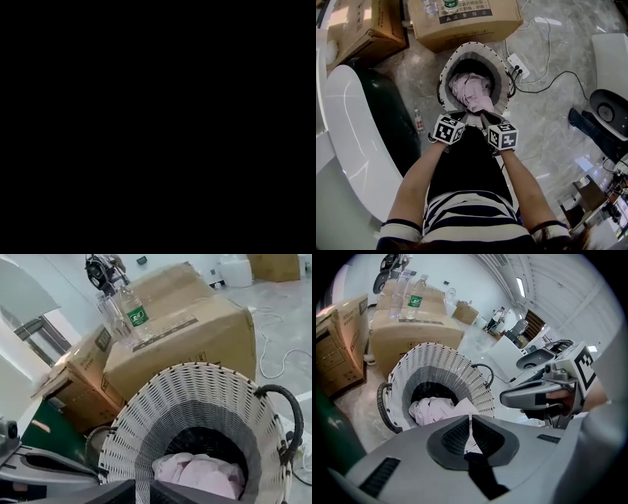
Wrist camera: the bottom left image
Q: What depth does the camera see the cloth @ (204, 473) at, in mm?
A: roughly 353 millimeters
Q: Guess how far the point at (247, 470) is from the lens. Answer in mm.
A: roughly 337 millimeters
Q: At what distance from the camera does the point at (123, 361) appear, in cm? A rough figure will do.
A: roughly 49 centimeters
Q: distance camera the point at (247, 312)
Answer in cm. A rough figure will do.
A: roughly 39 centimeters
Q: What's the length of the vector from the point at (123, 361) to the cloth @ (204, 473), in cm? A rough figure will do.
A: roughly 47 centimeters
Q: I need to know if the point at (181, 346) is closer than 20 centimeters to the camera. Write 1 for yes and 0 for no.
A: 0
